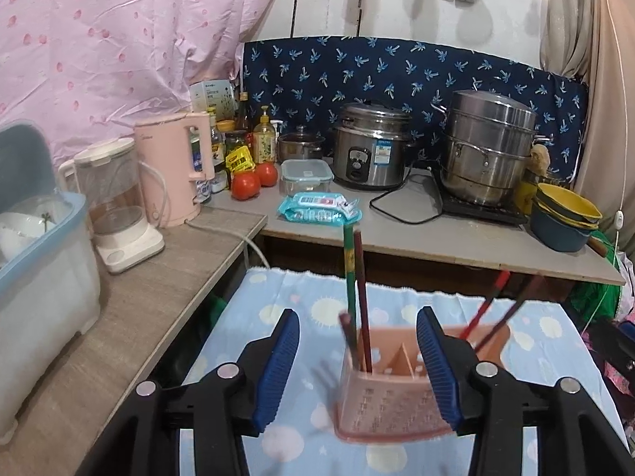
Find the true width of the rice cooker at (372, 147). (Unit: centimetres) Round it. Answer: It measures about 22 centimetres.
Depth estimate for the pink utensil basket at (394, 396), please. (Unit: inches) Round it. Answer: Approximately 10 inches.
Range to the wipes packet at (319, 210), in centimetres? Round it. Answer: Its depth is about 71 centimetres.
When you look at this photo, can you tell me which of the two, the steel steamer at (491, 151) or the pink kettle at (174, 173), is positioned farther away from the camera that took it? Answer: The steel steamer, by depth.
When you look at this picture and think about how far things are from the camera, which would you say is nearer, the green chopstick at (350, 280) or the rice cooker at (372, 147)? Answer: The green chopstick is nearer.
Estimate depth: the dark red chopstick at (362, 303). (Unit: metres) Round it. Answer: Looks like 0.26 metres.
